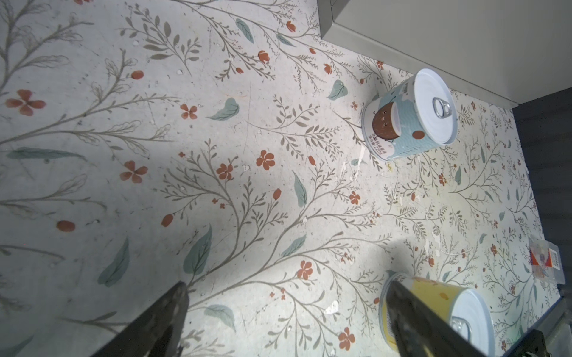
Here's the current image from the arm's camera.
> In the gripper's camera frame: up or down to point at the pale-blue can at (408, 117)?
up
> State the distance between the gripper fingertips and the yellow can at (470, 312). In centimetres, please.
approximately 18.9 cm
> am i left of the pale-blue can at (408, 117)
(Y/N)
Y
> Would the hand remain short of the pale-blue can at (408, 117) following a 20 cm forward move along its axis? (Y/N)
N
